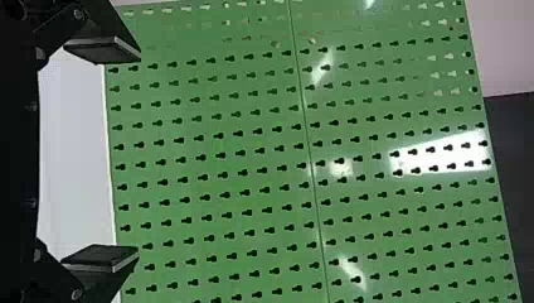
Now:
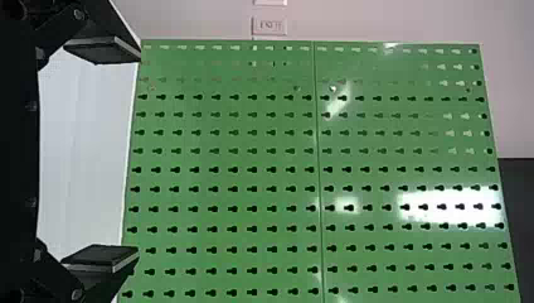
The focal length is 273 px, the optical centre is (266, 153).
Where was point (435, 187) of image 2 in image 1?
[422, 131]
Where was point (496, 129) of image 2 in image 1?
[481, 68]
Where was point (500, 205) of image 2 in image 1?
[487, 141]
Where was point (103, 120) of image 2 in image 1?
[74, 97]
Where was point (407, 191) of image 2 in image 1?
[396, 138]
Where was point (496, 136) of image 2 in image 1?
[481, 76]
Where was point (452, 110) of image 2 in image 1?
[436, 51]
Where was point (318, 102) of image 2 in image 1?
[298, 57]
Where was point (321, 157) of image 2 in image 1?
[307, 113]
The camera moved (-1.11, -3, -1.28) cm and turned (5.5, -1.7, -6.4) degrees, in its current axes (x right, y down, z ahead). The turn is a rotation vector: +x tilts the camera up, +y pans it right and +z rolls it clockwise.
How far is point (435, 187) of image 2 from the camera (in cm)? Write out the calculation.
Same point in image 1: (422, 131)
Lens distortion: small
With the camera's turn undone = (422, 131) rotated by (-5.5, 1.7, 6.4) degrees = (433, 175)
Disparity in y = 175 - 187 = -12 px
Pixels from centre = 175 - 153 = 22 px
Depth = (focal length * move down - pixels from centre * move ahead) / disparity = (273 * (-3) - 22 * (-1.28)) / (-12) = (-819 - (-28.16)) / (-12) = -790.84 / (-12) = 65.9 cm
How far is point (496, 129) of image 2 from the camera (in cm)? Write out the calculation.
Same point in image 1: (481, 68)
Lens distortion: small
With the camera's turn undone = (481, 68) rotated by (-5.5, 1.7, 6.4) degrees = (497, 119)
Disparity in y = 119 - 129 = -10 px
Pixels from centre = 119 - 153 = -34 px
Depth = (focal length * move down - pixels from centre * move ahead) / disparity = (273 * (-3) - (-34) * (-1.28)) / (-10) = (-819 - 43.52) / (-10) = -862.52 / (-10) = 86.3 cm
